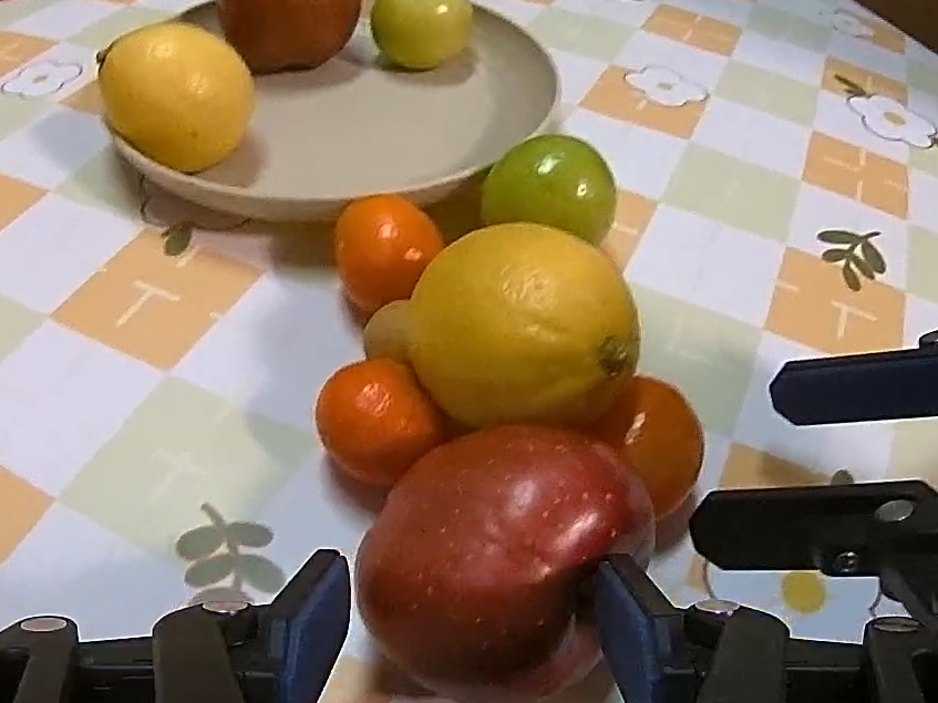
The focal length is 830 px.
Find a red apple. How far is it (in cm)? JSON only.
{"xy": [475, 558], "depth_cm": 14.9}
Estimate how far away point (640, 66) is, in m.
0.41
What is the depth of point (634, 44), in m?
0.43
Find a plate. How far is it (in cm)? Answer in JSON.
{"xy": [347, 128], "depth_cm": 33.7}
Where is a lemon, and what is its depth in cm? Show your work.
Position in the image: (525, 319)
Endpoints: (409, 326), (637, 321)
Size in pixels = √((637 − 409)² + (326 − 321)²) = 228 px
Actual size ≈ 6.0 cm
Depth = focal length × actual size ÷ size in pixels = 830 × 6.0 ÷ 228 = 21.8 cm
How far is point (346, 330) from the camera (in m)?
0.27
